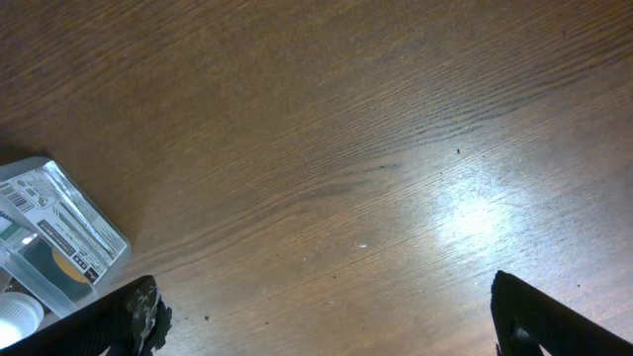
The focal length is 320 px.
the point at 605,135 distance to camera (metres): 0.287
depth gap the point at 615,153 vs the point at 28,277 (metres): 0.099
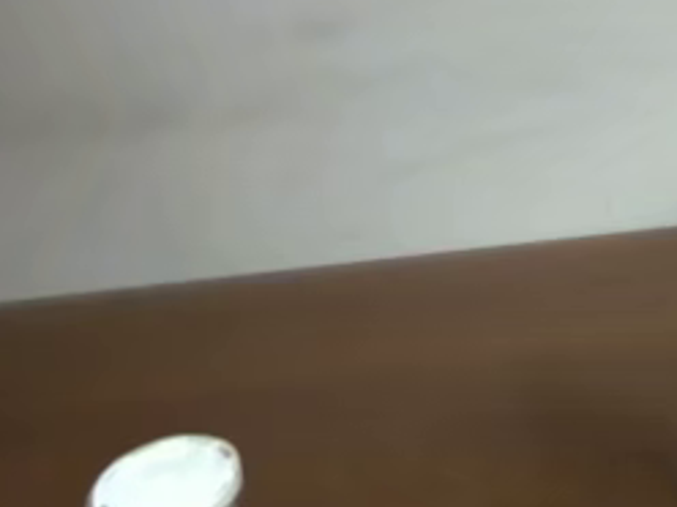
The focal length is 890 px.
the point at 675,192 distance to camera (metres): 0.620
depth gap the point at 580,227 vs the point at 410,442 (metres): 0.189
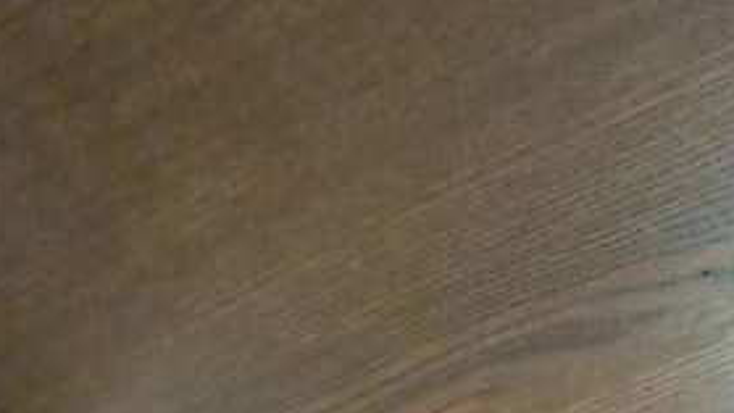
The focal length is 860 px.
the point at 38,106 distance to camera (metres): 0.280
